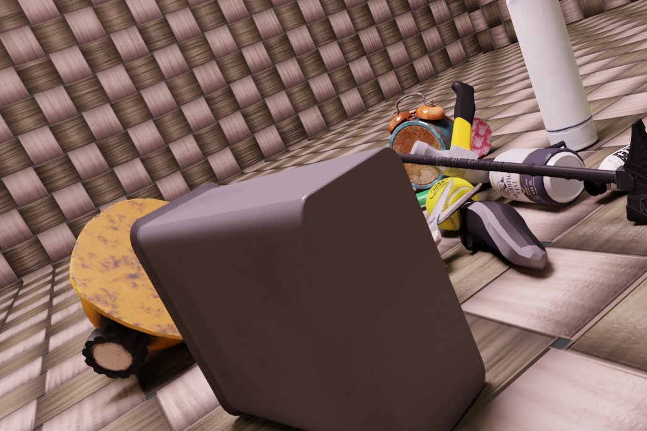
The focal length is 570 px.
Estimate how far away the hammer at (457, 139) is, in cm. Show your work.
Opposite edges: (456, 81), (456, 177)
True size across the view ~ 14.3 cm
Size in the image = 177 - 81 = 96 px
Distance from the camera = focal length * true size / size in the image = 570 * 14.3 / 96 = 84.9 cm
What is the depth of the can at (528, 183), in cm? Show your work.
Opposite edges: (489, 181), (582, 181)
True size across the view ~ 11.1 cm
Size in the image = 582 - 489 = 93 px
Distance from the camera = focal length * true size / size in the image = 570 * 11.1 / 93 = 68.0 cm
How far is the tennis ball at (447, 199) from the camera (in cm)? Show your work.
Opposite edges: (459, 177), (441, 230)
True size across the view ~ 6.9 cm
Size in the image = sqrt((459 - 441)**2 + (230 - 177)**2) = 56 px
Distance from the camera = focal length * true size / size in the image = 570 * 6.9 / 56 = 70.2 cm
